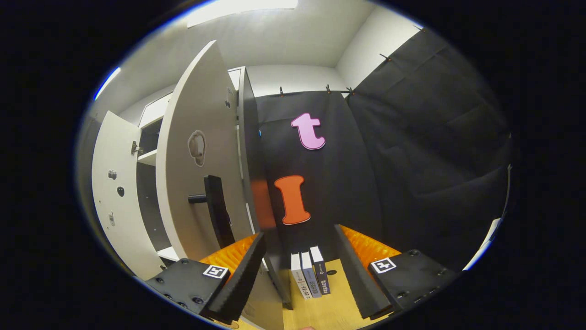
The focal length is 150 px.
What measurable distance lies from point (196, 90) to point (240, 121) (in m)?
0.220

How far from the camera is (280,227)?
2.525 feet

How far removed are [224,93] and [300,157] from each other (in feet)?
2.113

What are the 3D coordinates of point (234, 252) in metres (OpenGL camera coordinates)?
(-0.049, -0.079, -0.095)

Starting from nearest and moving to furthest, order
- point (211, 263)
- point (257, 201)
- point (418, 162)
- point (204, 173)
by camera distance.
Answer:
point (211, 263)
point (204, 173)
point (257, 201)
point (418, 162)

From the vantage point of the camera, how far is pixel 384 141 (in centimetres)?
82.1

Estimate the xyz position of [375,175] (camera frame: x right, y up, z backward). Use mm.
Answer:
(566, -54, -894)

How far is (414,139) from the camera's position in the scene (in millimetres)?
616

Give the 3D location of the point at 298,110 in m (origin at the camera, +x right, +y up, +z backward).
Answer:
(0.034, 0.464, -0.963)

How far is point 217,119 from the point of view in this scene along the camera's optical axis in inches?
9.27

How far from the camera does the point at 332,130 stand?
3.102 ft

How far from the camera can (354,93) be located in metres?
1.055

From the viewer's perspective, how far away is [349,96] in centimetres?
109.1

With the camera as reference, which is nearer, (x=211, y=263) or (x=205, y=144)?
(x=211, y=263)

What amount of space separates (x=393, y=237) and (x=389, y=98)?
1.060 m

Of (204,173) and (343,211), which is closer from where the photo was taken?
(204,173)

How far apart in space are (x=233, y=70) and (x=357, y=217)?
1.111m

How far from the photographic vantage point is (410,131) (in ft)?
2.060

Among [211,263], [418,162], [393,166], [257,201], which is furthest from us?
[393,166]

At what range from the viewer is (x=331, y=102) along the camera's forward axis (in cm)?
103.0

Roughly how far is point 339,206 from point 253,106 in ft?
2.572

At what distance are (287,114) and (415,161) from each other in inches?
34.81

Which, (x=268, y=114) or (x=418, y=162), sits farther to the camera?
(x=268, y=114)
